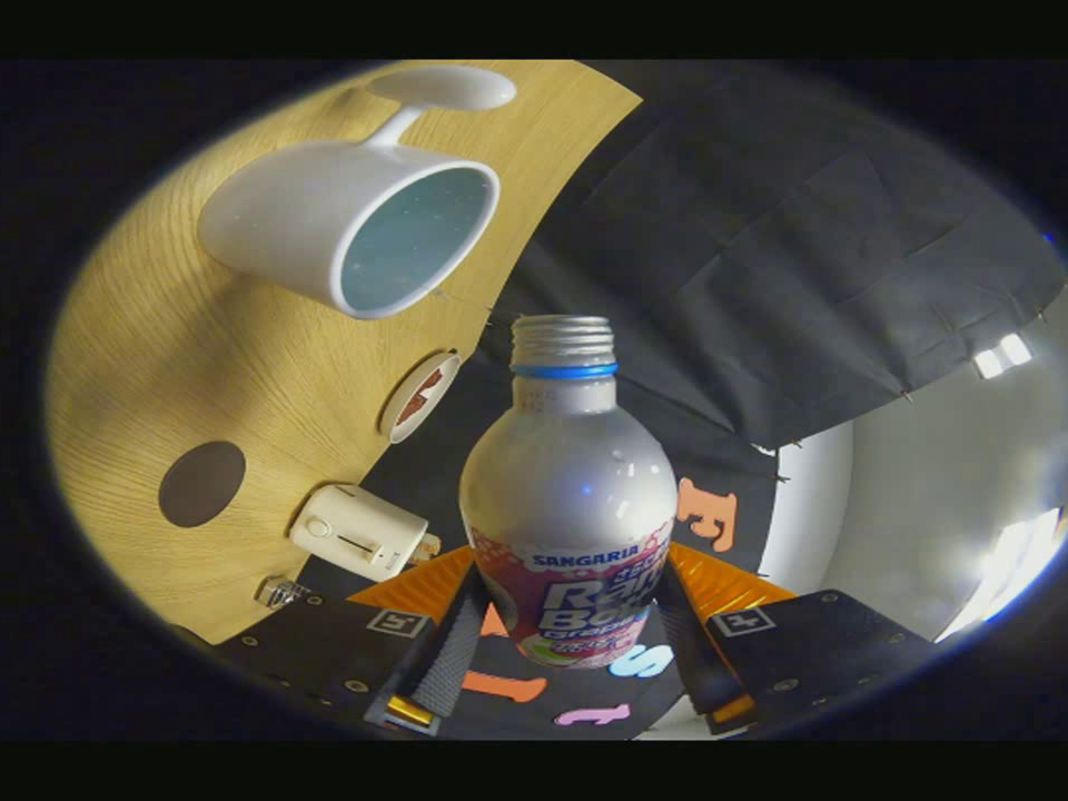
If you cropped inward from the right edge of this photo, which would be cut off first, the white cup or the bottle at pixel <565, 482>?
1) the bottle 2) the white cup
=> 1
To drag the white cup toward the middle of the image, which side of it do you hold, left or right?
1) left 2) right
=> 2
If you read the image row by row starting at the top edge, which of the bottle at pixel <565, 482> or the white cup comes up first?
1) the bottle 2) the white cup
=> 2
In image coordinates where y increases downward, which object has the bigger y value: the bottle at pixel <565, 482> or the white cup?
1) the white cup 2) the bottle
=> 2
